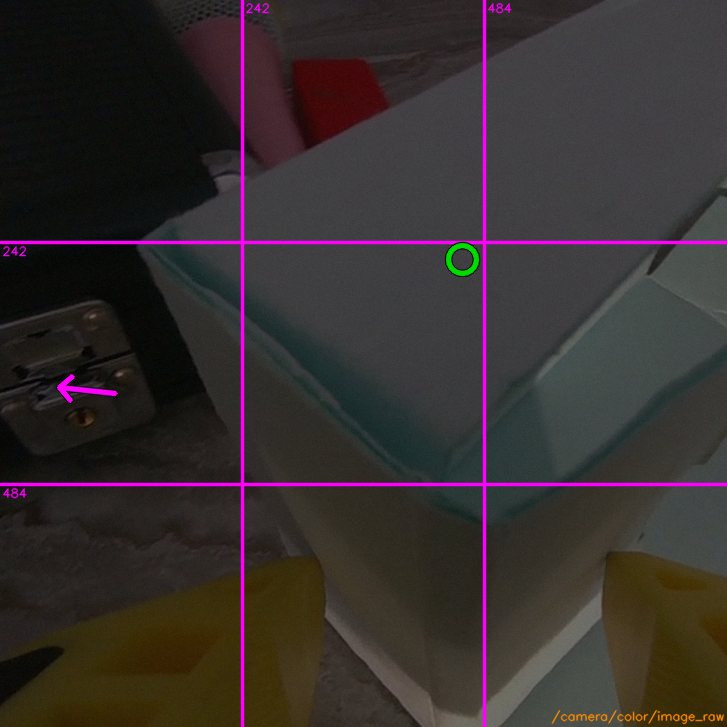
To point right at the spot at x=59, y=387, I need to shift 81 millimeters to the left and 16 millimeters up.
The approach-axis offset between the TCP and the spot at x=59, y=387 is 35 millimeters.
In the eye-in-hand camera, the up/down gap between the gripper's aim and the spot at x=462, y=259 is 56 millimeters up.
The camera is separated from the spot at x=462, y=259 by 57 millimeters.
